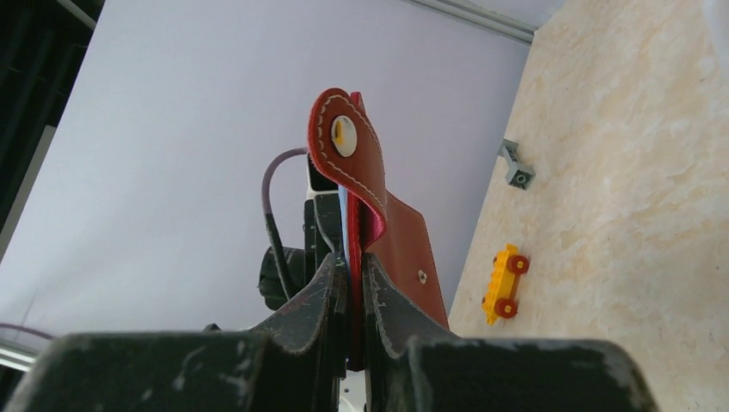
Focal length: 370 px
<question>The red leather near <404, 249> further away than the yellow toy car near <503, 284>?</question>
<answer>No.</answer>
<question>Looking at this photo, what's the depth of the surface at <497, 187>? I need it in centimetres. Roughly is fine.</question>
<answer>Roughly 73 cm from the viewpoint.</answer>
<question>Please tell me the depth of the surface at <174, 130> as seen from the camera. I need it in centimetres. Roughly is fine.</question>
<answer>It's 80 cm away.</answer>
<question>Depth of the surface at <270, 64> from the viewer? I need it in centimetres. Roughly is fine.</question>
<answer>Its depth is about 82 cm.</answer>
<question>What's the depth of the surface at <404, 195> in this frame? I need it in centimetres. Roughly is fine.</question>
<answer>83 cm.</answer>
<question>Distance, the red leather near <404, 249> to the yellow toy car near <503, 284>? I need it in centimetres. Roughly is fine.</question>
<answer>Best guess: 38 cm.</answer>
